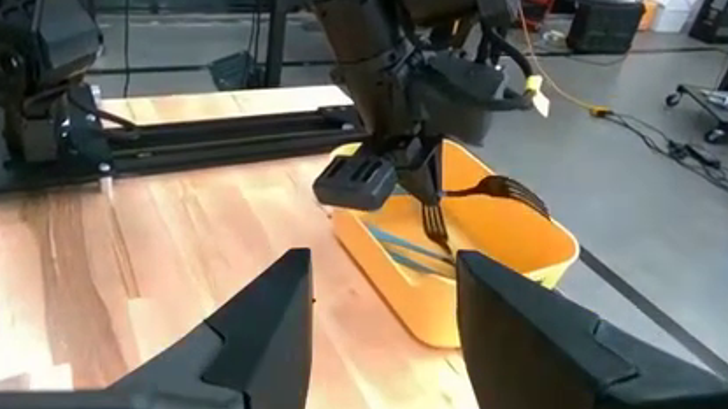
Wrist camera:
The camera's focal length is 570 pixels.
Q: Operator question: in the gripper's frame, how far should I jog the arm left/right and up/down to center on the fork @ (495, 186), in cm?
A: right by 13.2 / down by 13.9
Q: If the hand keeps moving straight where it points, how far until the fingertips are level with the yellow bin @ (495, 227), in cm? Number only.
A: 37.8
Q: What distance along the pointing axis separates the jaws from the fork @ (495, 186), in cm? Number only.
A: 38.4
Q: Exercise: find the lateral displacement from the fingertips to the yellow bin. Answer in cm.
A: right by 13.4
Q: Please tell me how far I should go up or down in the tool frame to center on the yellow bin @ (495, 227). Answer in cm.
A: down by 17.6
